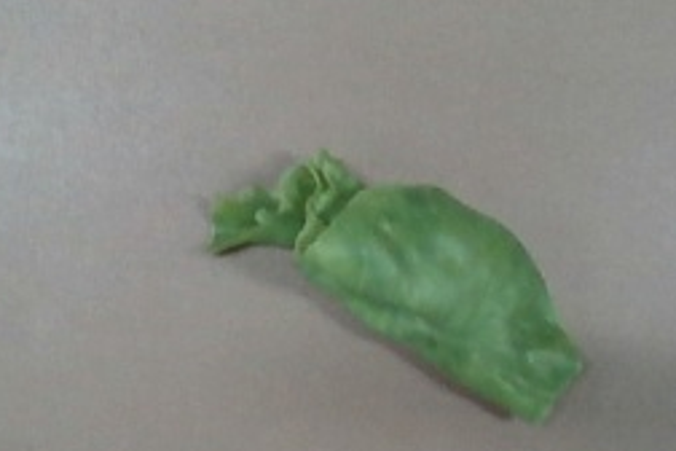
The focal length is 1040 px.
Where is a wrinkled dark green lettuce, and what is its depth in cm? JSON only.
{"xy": [430, 275], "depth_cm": 34.6}
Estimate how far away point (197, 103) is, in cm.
35.9
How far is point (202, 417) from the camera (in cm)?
36.6
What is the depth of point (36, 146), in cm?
35.8
